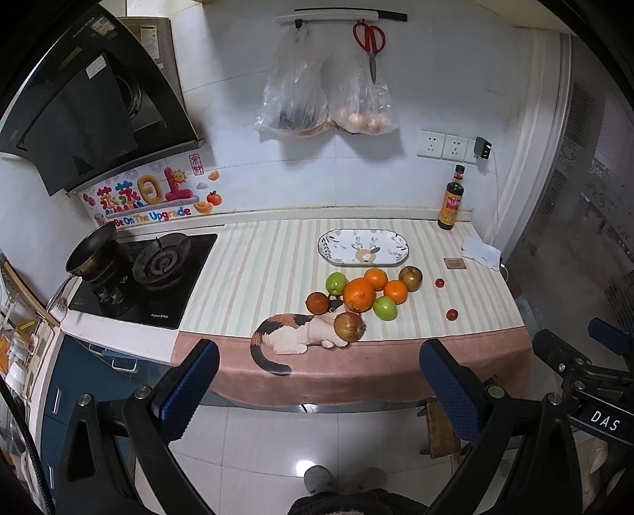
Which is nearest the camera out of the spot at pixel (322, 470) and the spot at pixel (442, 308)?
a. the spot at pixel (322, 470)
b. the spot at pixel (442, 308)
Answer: b
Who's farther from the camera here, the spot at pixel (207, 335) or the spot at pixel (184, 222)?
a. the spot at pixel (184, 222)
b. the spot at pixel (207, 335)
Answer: a
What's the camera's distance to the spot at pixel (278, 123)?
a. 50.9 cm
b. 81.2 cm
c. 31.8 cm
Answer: a
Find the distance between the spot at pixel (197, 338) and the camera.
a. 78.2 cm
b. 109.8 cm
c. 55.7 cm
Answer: c
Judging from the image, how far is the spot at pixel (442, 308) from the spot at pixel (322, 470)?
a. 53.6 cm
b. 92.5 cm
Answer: b
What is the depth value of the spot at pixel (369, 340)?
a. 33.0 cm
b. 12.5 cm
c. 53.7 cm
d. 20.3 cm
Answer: c
